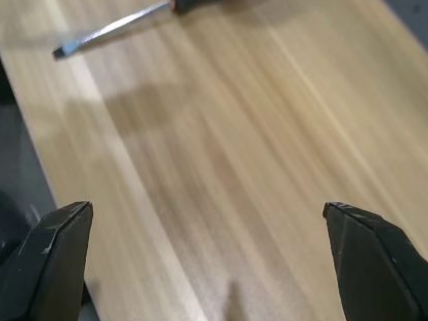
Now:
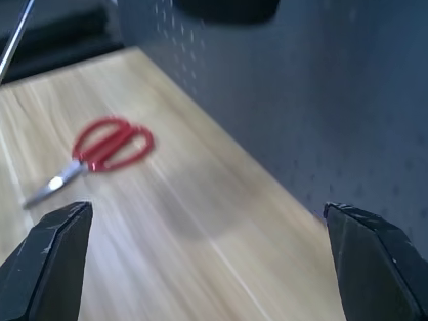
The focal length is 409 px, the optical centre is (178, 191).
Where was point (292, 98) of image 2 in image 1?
out of view
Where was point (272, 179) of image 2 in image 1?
out of view
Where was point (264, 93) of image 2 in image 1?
out of view
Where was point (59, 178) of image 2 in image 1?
out of view
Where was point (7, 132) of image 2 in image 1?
out of view
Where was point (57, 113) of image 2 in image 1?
out of view
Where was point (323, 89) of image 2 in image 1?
out of view
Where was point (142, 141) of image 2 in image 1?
out of view
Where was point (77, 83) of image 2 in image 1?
out of view
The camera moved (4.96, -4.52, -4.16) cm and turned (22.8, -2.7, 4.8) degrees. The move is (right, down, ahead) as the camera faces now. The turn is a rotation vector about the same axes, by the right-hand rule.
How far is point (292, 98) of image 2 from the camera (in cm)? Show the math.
In image 1: out of view, so can't triangulate
Depth ≈ 34.7 cm
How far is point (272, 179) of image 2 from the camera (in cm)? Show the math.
In image 1: out of view, so can't triangulate
Depth ≈ 42.0 cm
